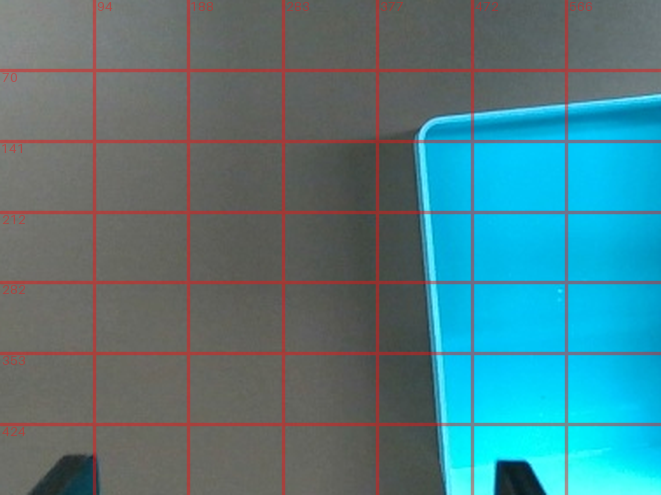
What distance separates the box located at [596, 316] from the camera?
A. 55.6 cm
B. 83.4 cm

A.

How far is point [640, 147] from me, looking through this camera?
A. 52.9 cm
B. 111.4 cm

A.

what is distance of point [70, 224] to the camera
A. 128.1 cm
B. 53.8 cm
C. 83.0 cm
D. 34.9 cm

B.

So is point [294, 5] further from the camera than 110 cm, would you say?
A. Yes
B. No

B.

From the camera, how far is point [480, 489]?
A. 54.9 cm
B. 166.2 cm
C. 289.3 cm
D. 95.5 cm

A.

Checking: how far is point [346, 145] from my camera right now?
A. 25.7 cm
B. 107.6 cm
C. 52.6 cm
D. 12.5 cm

C.

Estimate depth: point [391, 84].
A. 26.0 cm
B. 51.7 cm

B.

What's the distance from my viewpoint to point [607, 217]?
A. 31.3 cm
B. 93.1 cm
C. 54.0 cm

C.

